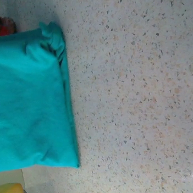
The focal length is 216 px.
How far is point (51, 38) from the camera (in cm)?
26.2
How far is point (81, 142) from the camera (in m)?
0.294
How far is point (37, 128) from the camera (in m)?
0.301
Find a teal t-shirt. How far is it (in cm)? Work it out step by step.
Location: (3, 111)
Opposite edges: (5, 36), (14, 168)
Apparent size = sqrt((14 - 5)^2 + (168 - 36)^2) = 132 px
Physical size ≈ 18.2 cm
Distance from the camera = focal length * physical size / apparent size = 216 * 18.2 / 132 = 29.8 cm
